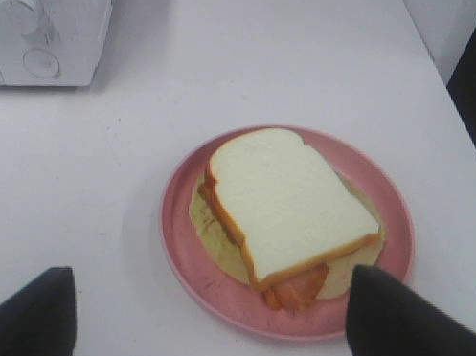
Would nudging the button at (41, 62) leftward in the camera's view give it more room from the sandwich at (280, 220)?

yes

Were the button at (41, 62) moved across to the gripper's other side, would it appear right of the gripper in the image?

yes

